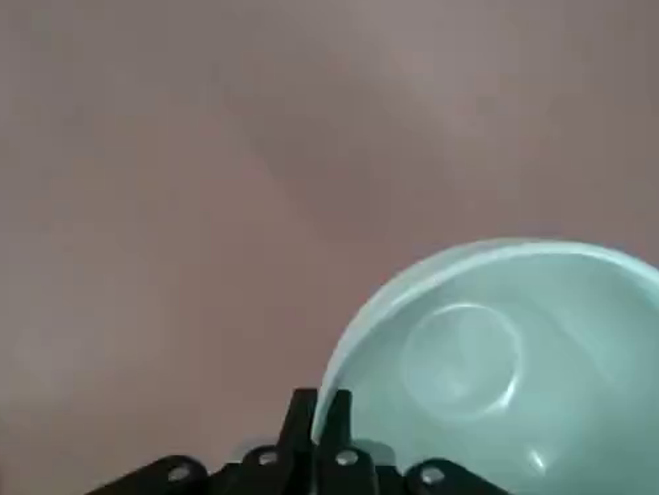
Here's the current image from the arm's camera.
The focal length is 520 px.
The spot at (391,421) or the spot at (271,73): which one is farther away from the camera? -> spot at (271,73)
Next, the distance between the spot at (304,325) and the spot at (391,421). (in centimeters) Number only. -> 24.3
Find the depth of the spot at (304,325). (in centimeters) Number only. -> 42.8
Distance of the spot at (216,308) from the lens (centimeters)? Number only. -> 45.3
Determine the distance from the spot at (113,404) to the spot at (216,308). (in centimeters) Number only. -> 14.8
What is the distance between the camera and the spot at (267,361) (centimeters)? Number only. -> 44.1
